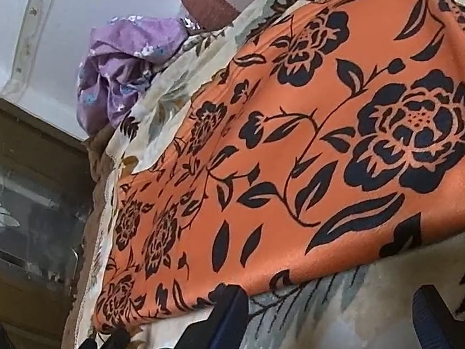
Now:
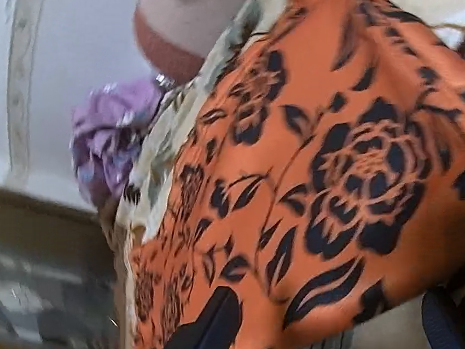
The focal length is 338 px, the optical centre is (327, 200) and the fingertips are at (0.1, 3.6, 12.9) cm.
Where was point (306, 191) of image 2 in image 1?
[352, 133]
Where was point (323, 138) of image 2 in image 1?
[375, 92]
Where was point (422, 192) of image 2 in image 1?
[464, 149]
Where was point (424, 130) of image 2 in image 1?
out of view
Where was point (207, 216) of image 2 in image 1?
[233, 145]
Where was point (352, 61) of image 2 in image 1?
[415, 35]
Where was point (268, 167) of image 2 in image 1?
[313, 108]
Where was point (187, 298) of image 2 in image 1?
[189, 222]
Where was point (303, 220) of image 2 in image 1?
[345, 156]
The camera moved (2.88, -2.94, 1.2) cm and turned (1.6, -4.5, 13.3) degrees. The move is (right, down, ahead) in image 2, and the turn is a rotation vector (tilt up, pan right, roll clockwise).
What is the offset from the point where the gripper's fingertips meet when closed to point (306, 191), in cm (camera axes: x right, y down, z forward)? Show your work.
In image 1: (352, 133)
Lens distortion: small
With the camera's turn undone = (352, 133) rotated by (-1.6, 4.5, -13.3) degrees = (363, 135)
Parallax in x = 363 - 306 = 57 px
Pixels from centre = 363 - 327 = 36 px
Depth = (focal length · move right - pixels from centre · move ahead) / parallax = (338 · 2.88 - 36 · 1.2) / 57 = (973.44 - 43.2) / 57 = 930.24 / 57 = 16.3 cm
Right of the camera = (x - centre x) · depth / focal length = (306 - 327) · 16.3 / 338 = -1.0 cm
Down from the camera = (y - centre y) · depth / focal length = (191 - 200) · 16.3 / 338 = -0.4 cm
Offset = (right, down, depth) - fingertips = (-1.0, -0.4, 16.3) - (0.1, 3.6, 12.9) = (-1.1, -4.0, 3.4) cm
If I closed now, would that point be between the fingertips? no
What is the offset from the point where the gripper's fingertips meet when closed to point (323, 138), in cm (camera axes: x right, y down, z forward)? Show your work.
In image 1: (375, 92)
Lens distortion: small
With the camera's turn undone = (375, 92) rotated by (-1.6, 4.5, -13.3) degrees = (376, 90)
Parallax in x = 376 - 323 = 53 px
Pixels from centre = 376 - 327 = 49 px
Depth = (focal length · move right - pixels from centre · move ahead) / parallax = (338 · 2.88 - 49 · 1.2) / 53 = (973.44 - 58.8) / 53 = 914.64 / 53 = 17.3 cm
Right of the camera = (x - centre x) · depth / focal length = (323 - 327) · 17.3 / 338 = -0.2 cm
Down from the camera = (y - centre y) · depth / focal length = (138 - 200) · 17.3 / 338 = -3.2 cm
Offset = (right, down, depth) - fingertips = (-0.2, -3.2, 17.3) - (0.1, 3.6, 12.9) = (-0.3, -6.8, 4.4) cm
If I closed now, would that point be between the fingertips? no
